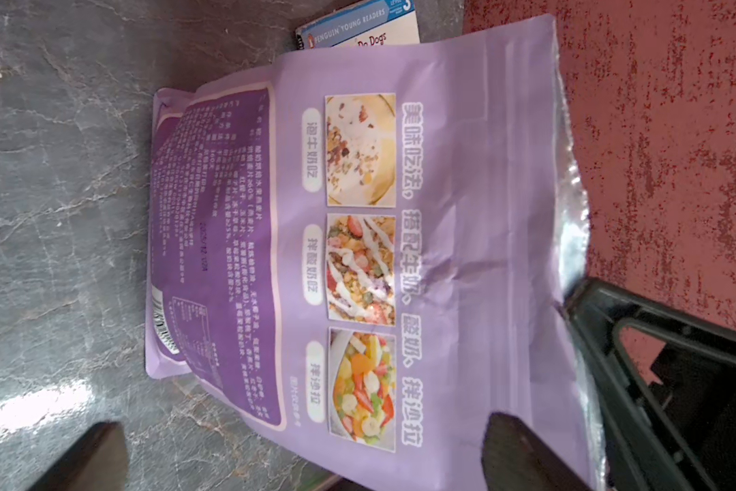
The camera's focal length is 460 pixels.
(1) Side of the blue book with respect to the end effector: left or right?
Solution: right
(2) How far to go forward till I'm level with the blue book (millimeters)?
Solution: around 362 millimetres
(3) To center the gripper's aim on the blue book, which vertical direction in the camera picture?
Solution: up
